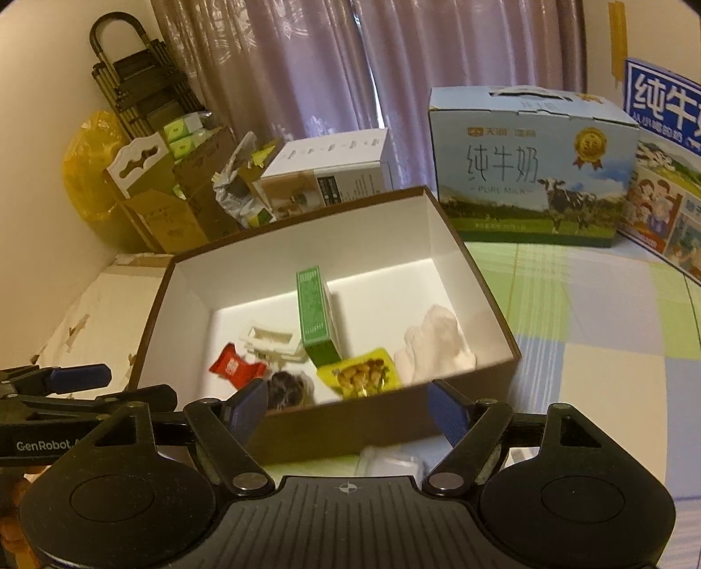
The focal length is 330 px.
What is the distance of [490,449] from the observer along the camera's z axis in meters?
0.066

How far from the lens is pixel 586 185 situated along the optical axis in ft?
1.117

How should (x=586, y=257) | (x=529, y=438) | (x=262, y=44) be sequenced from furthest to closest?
(x=262, y=44) → (x=586, y=257) → (x=529, y=438)

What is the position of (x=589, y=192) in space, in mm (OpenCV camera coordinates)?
(314, -127, 346)

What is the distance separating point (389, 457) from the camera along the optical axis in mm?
287

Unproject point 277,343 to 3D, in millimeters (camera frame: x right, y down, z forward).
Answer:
(-86, 69, 383)

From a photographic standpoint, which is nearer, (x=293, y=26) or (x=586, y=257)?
(x=586, y=257)

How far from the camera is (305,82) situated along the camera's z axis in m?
1.313

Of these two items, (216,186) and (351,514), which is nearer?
(351,514)

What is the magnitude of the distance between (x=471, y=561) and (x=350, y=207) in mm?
381

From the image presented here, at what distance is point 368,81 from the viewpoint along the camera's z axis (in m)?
1.187

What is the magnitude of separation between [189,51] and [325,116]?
2.917 ft

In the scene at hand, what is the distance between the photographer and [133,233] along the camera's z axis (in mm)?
1335

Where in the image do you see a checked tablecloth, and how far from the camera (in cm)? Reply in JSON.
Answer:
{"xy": [594, 335], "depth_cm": 31.5}

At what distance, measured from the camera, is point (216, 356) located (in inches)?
16.54

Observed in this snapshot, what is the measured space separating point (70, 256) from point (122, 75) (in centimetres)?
93.5

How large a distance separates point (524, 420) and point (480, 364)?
0.249 metres

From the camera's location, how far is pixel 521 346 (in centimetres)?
33.5
